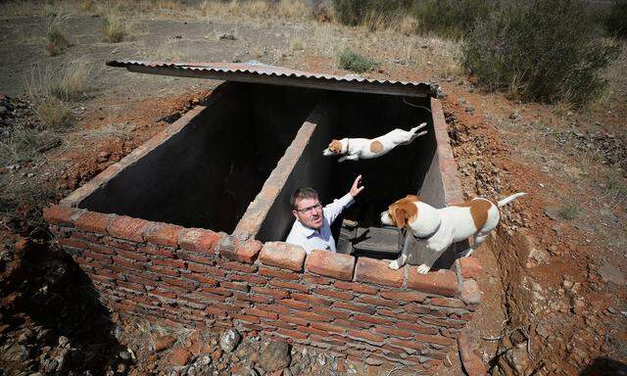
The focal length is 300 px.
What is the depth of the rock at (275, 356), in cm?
271.1
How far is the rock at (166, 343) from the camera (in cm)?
284.8
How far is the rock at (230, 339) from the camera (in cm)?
278.5
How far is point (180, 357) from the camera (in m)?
2.74
